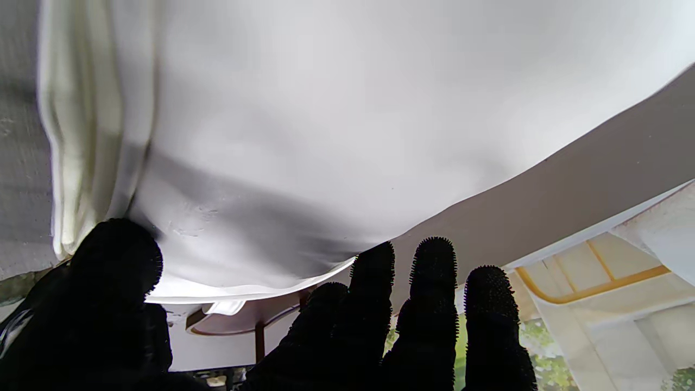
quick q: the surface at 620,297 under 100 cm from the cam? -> Yes.
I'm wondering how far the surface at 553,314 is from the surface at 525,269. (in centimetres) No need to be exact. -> 8 cm.
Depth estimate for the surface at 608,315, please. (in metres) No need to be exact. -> 0.44 m.
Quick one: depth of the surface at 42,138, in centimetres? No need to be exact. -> 15 cm.
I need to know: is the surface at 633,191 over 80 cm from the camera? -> No.
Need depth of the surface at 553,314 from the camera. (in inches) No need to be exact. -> 19 in.
